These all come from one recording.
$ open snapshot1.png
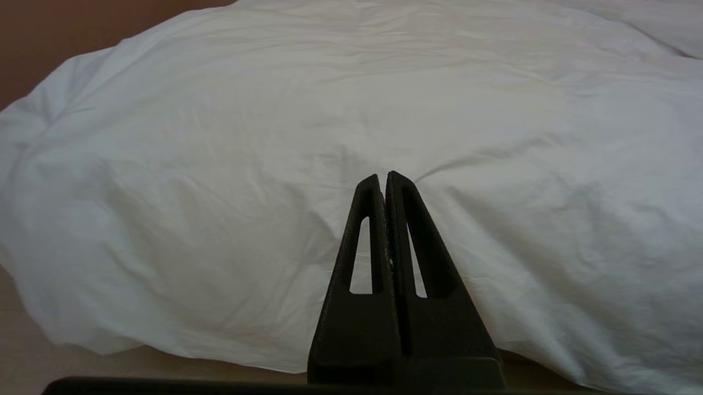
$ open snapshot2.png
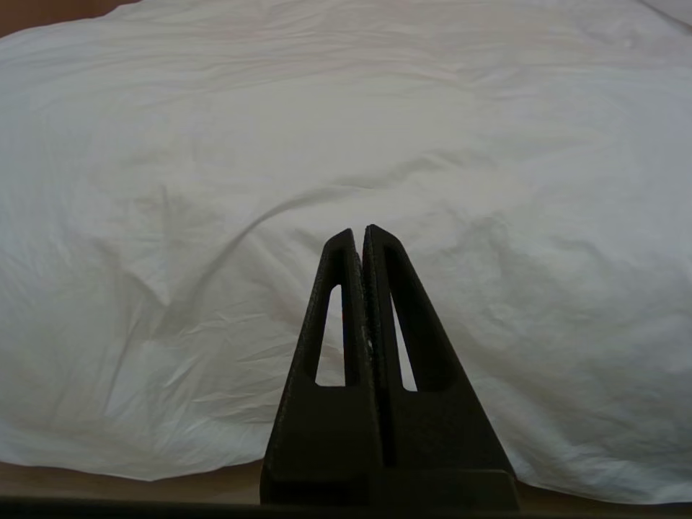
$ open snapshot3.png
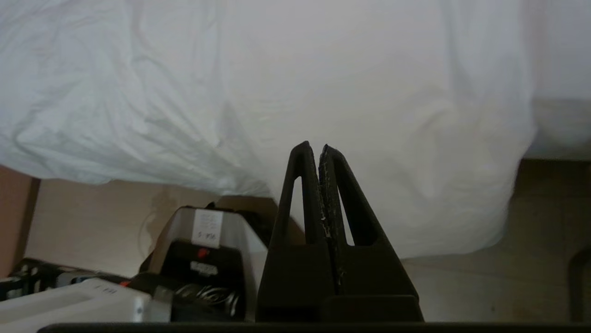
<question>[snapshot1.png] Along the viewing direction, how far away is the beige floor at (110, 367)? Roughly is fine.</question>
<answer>Looks like 758 mm.</answer>
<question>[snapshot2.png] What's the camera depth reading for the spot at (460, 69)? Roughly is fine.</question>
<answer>About 597 mm from the camera.</answer>
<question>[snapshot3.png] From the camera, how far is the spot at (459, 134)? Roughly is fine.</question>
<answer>Estimated at 288 mm.</answer>
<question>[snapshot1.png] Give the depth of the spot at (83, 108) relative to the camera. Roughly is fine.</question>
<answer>460 mm or so.</answer>
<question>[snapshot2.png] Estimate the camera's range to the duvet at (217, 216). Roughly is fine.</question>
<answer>Depth: 418 mm.</answer>
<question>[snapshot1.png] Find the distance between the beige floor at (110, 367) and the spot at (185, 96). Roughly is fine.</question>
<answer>~643 mm</answer>
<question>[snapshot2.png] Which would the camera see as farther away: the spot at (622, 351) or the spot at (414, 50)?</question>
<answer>The spot at (414, 50) is further away.</answer>
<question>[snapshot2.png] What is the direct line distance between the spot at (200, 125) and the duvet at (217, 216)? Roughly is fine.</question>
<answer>Roughly 105 mm.</answer>
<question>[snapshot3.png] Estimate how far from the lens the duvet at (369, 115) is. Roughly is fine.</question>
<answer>The camera is 324 mm from the duvet at (369, 115).</answer>
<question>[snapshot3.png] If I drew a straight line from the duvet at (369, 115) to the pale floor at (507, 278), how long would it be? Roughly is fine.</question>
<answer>About 674 mm apart.</answer>
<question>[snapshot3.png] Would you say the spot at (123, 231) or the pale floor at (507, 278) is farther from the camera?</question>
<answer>The spot at (123, 231) sits farther back.</answer>
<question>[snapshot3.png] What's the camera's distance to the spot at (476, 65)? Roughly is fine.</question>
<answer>That's 261 mm.</answer>
